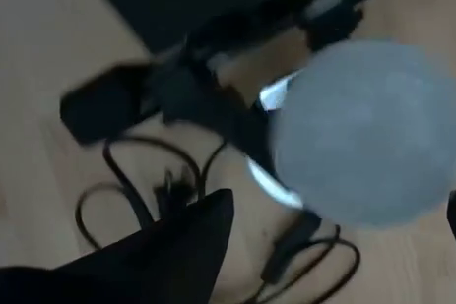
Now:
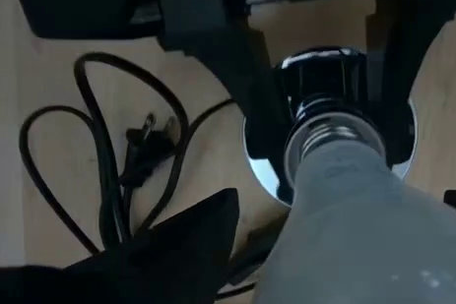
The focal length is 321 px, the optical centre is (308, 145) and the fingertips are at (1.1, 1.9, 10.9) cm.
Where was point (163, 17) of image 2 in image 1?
[160, 102]
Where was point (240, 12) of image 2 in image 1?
[210, 79]
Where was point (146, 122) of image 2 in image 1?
[166, 178]
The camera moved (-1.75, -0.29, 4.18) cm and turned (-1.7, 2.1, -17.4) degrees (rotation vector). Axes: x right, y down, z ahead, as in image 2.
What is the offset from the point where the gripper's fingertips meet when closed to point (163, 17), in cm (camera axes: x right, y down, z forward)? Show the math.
Match in image 1: (160, 102)
Lens distortion: small
Corrected for the turn = (160, 102) rotated by (1.7, -2.1, 17.4) degrees = (166, 46)
Shift in y = 46 − 17 = 29 px
Pixels from centre = 46 − 145 = -99 px
Depth = (focal length × move down − pixels from centre × move ahead) / shift = (321 × (-0.29) − (-99) × 4.18) / 29 = (-93.09 − (-413.82)) / 29 = 320.73 / 29 = 11.1 cm
Right of the camera = (x − centre x) × depth / focal length = (163 − 308) × 11.1 / 321 = -5.0 cm
Down from the camera = (y − centre y) × depth / focal length = (17 − 145) × 11.1 / 321 = -4.4 cm
Offset = (right, down, depth) − fingertips = (-5.0, -4.4, 11.1) − (1.1, 1.9, 10.9) = (-6.1, -6.3, 0.2) cm
Would the fingertips close on that exact spot? no
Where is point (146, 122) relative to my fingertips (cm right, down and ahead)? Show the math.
Match in image 1: (166, 178)
Lens distortion: small
Corrected for the turn = (166, 178) rotated by (1.7, -2.1, 17.4) degrees = (150, 123)
Shift in x = 150 − 146 = 4 px, too small to triangulate
Estimated depth ≈ 19.7 cm
Right of the camera ≈ -10.1 cm
Down from the camera ≈ -1.4 cm
Offset = (right, down, depth) − fingertips = (-10.1, -1.4, 19.7) − (1.1, 1.9, 10.9) = (-11.2, -3.3, 8.8) cm
Would the fingertips close on that exact spot? no
